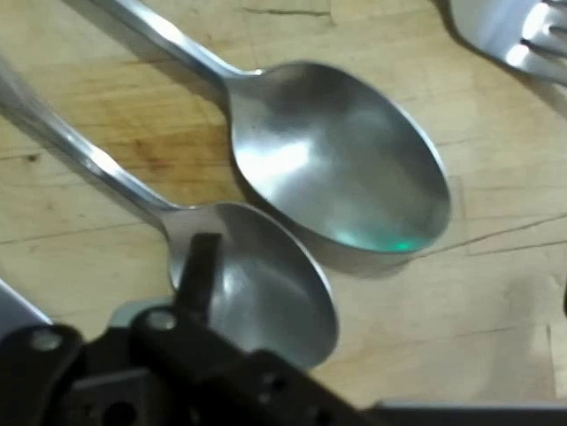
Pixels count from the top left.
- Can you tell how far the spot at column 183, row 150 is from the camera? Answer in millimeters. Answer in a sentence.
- The distance from the camera to the spot at column 183, row 150 is 181 mm.
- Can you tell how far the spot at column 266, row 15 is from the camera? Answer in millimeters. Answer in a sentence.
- The distance from the camera to the spot at column 266, row 15 is 175 mm.
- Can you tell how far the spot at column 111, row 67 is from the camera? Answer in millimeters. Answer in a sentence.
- The distance from the camera to the spot at column 111, row 67 is 176 mm.
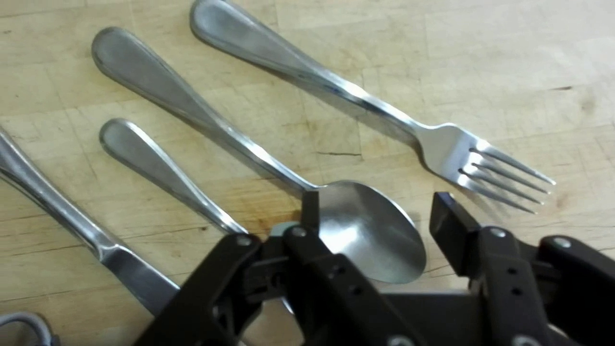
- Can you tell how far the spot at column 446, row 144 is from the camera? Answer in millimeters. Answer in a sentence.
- The distance from the camera to the spot at column 446, row 144 is 185 mm.
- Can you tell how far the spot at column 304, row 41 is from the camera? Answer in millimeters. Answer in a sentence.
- The distance from the camera to the spot at column 304, row 41 is 179 mm.
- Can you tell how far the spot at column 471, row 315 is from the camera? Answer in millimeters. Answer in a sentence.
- The distance from the camera to the spot at column 471, row 315 is 87 mm.
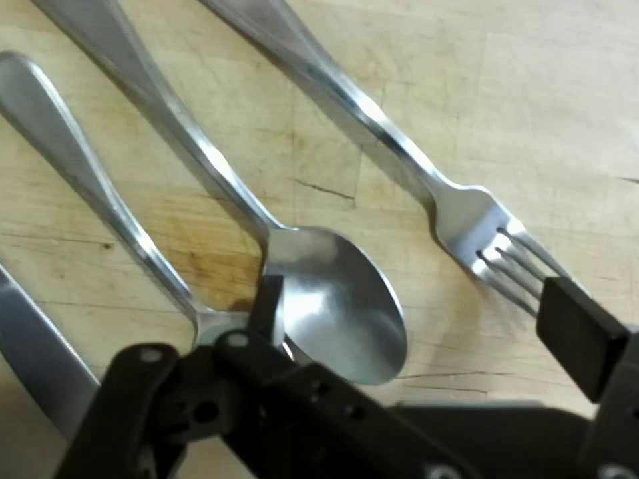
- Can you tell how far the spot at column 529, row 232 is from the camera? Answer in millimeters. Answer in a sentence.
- The distance from the camera to the spot at column 529, row 232 is 194 mm.
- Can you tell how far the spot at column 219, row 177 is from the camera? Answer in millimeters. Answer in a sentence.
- The distance from the camera to the spot at column 219, row 177 is 176 mm.
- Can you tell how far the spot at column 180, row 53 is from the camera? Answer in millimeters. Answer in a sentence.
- The distance from the camera to the spot at column 180, row 53 is 170 mm.
